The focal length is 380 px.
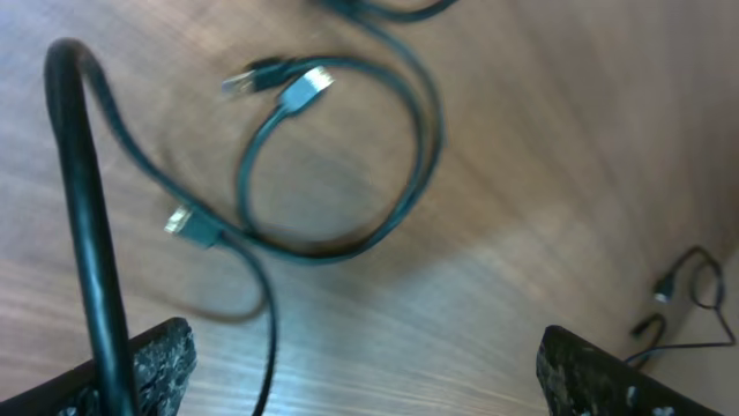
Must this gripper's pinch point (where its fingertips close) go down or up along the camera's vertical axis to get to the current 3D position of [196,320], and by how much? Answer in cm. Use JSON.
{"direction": "down", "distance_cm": 3.3}

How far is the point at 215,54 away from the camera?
0.592 feet

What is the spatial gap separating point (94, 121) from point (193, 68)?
0.05 metres

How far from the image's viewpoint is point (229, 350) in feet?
0.79

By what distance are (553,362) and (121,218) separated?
0.20 meters

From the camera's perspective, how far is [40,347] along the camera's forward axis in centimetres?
18.6

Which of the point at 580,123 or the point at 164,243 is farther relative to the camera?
the point at 580,123

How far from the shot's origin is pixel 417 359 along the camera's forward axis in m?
0.34

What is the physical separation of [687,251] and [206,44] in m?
0.74

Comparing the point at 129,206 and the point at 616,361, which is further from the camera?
the point at 129,206

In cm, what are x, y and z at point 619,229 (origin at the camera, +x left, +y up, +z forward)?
(-30.5, -2.5, 45.4)

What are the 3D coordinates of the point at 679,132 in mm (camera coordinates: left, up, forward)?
(-371, 92, 445)

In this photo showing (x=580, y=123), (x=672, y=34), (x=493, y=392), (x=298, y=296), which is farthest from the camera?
(x=493, y=392)

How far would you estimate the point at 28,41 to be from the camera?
14.7 cm

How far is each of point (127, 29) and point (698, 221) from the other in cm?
75.1

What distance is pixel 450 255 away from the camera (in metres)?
0.32

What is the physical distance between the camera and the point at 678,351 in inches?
28.52

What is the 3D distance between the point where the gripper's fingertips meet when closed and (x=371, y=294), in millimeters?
193

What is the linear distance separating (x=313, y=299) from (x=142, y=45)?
0.18m

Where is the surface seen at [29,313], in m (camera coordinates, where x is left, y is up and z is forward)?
(0.164, -0.050, 0.179)

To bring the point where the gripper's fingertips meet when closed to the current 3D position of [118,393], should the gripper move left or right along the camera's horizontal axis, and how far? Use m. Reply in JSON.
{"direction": "left", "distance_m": 0.044}

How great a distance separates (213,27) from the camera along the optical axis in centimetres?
17.6

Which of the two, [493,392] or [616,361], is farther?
[493,392]

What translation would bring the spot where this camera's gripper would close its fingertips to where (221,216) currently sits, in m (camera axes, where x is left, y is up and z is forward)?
(0.082, 0.030, 0.113)

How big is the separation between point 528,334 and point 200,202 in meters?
0.39

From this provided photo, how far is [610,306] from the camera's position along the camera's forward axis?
20.50 inches

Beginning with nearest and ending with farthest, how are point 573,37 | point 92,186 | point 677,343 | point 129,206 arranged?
point 92,186
point 129,206
point 573,37
point 677,343
